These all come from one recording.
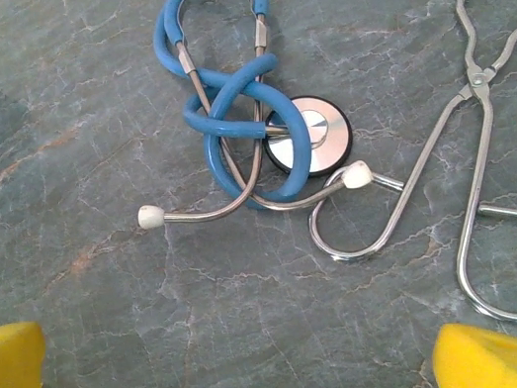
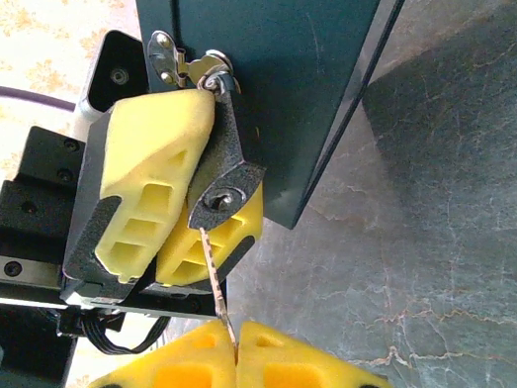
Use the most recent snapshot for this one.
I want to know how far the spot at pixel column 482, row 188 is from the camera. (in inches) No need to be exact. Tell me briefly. It's roughly 6 inches from the lens.
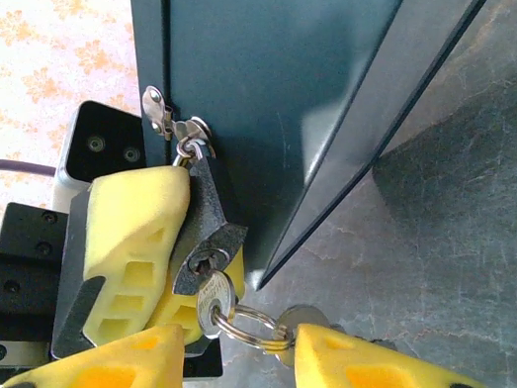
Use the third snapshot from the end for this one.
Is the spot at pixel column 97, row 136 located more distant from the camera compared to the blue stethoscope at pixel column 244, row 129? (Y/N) Y.
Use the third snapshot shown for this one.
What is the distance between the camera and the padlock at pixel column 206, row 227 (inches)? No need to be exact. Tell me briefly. 4 inches, roughly.
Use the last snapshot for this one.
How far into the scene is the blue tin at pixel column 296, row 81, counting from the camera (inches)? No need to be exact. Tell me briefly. It's roughly 4 inches from the lens.
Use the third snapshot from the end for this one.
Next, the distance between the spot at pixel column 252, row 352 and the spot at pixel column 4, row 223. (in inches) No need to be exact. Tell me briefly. It's about 8 inches.
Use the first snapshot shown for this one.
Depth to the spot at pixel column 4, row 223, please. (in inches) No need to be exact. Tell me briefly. I'd say 10 inches.
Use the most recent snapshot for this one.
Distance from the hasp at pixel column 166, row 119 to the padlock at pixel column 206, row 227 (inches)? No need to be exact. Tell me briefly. It comes to 2 inches.
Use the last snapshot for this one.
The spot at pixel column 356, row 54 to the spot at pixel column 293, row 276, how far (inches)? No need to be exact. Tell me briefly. Around 10 inches.
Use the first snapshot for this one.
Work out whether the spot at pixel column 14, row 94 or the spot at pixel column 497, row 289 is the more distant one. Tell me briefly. I think the spot at pixel column 14, row 94.
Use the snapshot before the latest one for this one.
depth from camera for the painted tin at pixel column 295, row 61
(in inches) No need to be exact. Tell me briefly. Approximately 4 inches.
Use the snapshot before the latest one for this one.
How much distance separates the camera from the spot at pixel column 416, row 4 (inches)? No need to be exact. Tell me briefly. It's roughly 9 inches from the lens.
